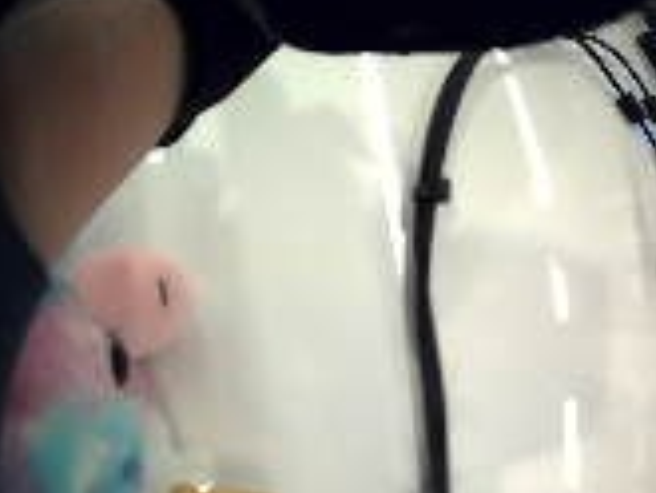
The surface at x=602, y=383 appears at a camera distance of 118 mm.
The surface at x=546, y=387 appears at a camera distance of 116 mm.
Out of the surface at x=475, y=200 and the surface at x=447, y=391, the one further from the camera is the surface at x=475, y=200.
